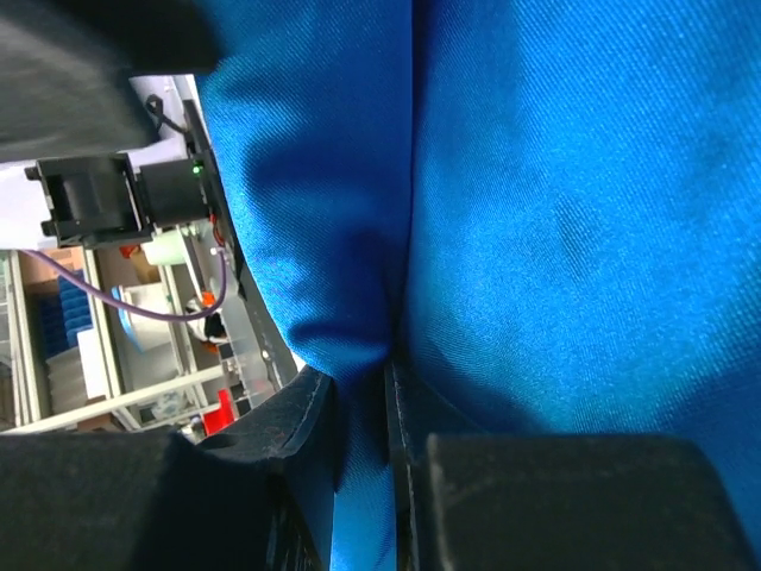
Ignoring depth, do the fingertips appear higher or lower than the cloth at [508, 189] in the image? Lower.
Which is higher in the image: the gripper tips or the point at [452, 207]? The point at [452, 207].
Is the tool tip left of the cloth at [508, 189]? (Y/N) Y.
